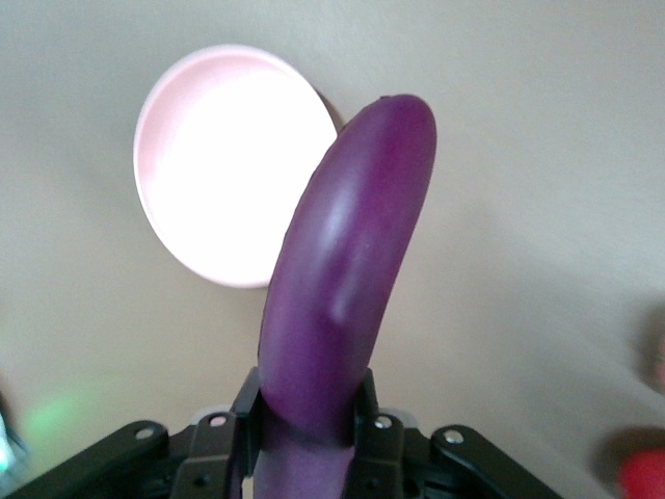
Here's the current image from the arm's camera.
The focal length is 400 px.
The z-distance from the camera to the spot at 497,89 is 30 cm.
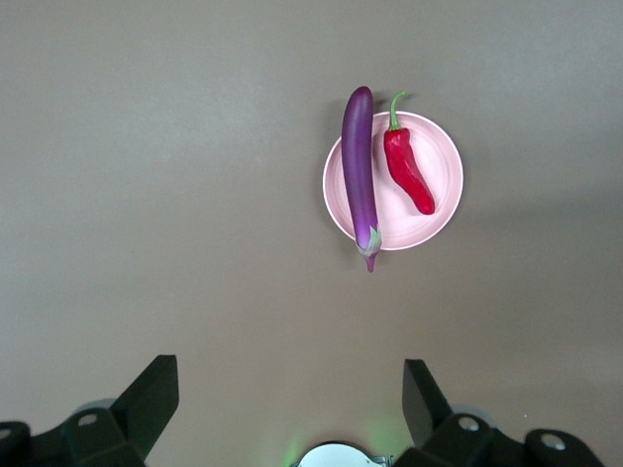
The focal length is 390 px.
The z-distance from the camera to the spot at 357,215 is 54 cm.
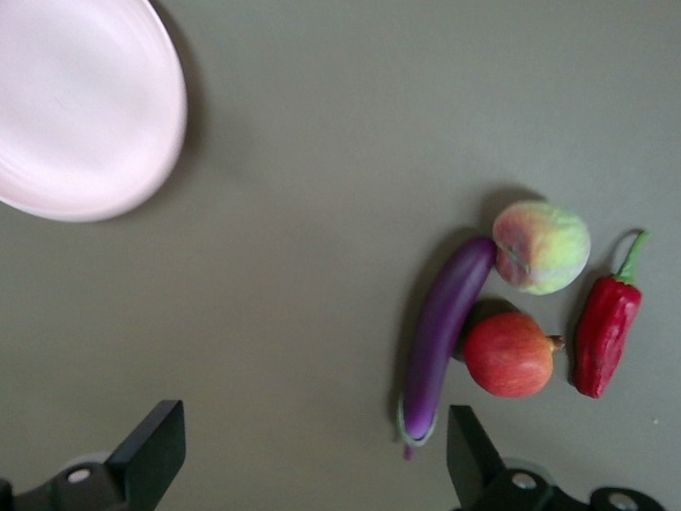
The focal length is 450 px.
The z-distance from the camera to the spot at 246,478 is 50 cm.
